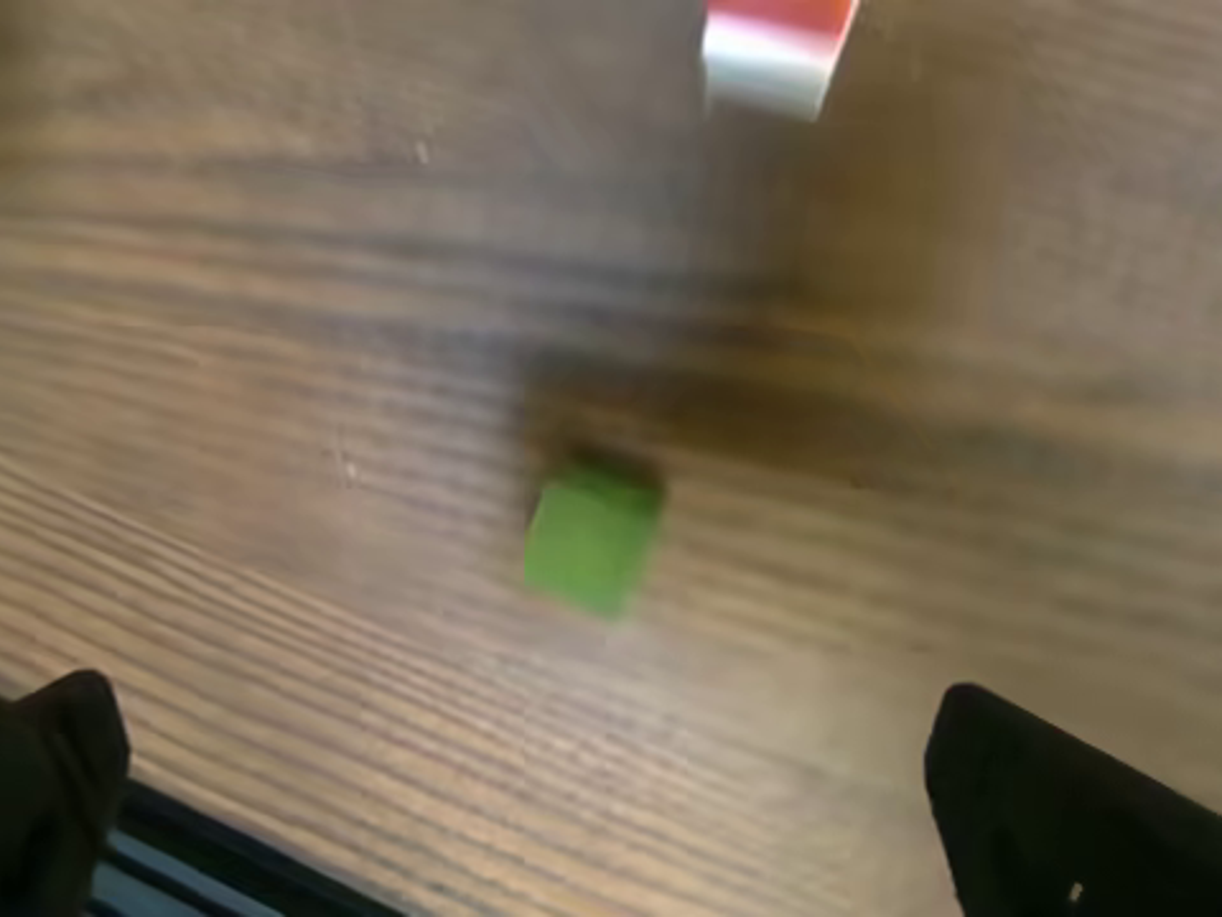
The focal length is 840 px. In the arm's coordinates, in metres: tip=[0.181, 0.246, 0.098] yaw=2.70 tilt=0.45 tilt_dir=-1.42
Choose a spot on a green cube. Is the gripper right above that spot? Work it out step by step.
Green cube: pixel (596, 538)
Spot straight below the gripper: (636, 550)
Gap right in the image ≈ -0.009 m
Gap up in the image ≈ 0.002 m
Image right, in the arm's axes = (cos(yaw), sin(yaw)) = (cos(2.70), sin(2.70)) = (-0.904, 0.427)
Image up, in the arm's axes = (-sin(yaw), cos(yaw)) = (-0.427, -0.904)
Move = gap right · image right + gap up · image up = -0.009 · (-0.904, 0.427) + 0.002 · (-0.427, -0.904) = (0.007, -0.006) m
New position = tip + move = (0.181, 0.246) + (0.007, -0.006) = (0.188, 0.240) m
Length of the move = √(0.007² + (-0.006)²) = 0.009 m
Lined up (within 0.02 m)? 0.009 < 0.02, so yes
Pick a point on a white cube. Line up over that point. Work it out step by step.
White cube: pixel (765, 82)
Spot straight below the gripper: (636, 550)
Gap right in the image ≈ 0.023 m
Gap up in the image ≈ 0.106 m
Image right, in the arm's axes = (cos(yaw), sin(yaw)) = (cos(2.70), sin(2.70)) = (-0.904, 0.427)
Image up, in the arm's axes = (-sin(yaw), cos(yaw)) = (-0.427, -0.904)
Move = gap right · image right + gap up · image up = 0.023 · (-0.904, 0.427) + 0.106 · (-0.427, -0.904) = (-0.066, -0.086) m
New position = tip + move = (0.181, 0.246) + (-0.066, -0.086) = (0.115, 0.160) m
Length of the move = √((-0.066)² + (-0.086)²) = 0.108 m
Already lined up (within 0.02 m)? 0.108 ≥ 0.02, so no
